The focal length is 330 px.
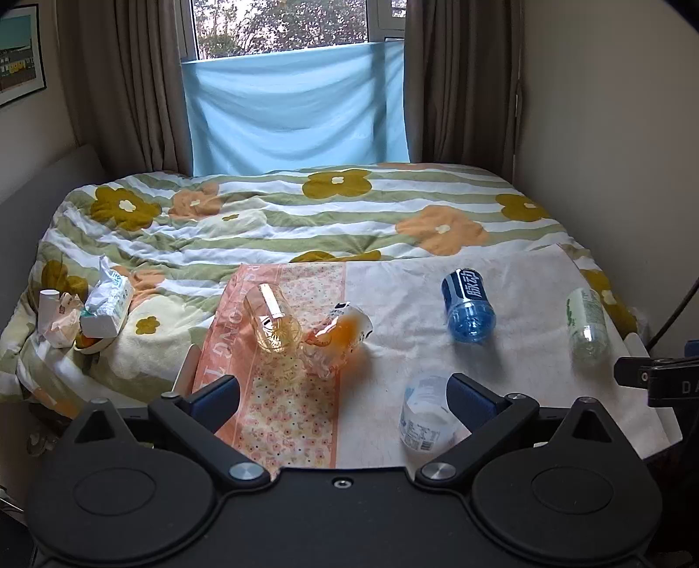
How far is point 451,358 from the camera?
39.9 cm

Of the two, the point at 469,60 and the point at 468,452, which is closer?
the point at 468,452

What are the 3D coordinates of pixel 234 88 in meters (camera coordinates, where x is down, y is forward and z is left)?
(-1.063, 1.288, 0.538)

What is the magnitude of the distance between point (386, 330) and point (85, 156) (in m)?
1.641

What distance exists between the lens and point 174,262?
94.0cm

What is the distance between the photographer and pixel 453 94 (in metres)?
1.227

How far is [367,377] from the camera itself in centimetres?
38.8

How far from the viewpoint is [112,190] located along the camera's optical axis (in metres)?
1.038

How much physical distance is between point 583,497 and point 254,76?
68.44 inches

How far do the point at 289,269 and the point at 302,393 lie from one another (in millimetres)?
244

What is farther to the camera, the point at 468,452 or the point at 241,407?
the point at 241,407

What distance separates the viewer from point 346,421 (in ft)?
1.135

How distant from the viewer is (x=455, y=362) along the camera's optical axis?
0.395m

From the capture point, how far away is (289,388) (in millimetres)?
384

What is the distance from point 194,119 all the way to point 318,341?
1599mm

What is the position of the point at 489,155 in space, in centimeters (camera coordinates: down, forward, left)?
(-74.6, 140.2, -73.6)

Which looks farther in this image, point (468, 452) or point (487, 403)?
point (487, 403)

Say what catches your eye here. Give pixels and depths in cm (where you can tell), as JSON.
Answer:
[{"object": "pale cloth", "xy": [393, 350], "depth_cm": 41.6}, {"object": "flowered quilt", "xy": [305, 219], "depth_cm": 103.7}, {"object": "tissue pack", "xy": [106, 306], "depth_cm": 62.5}, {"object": "blue sheet", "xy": [296, 109], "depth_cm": 140.3}, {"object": "clear glass cup", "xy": [271, 321]}]
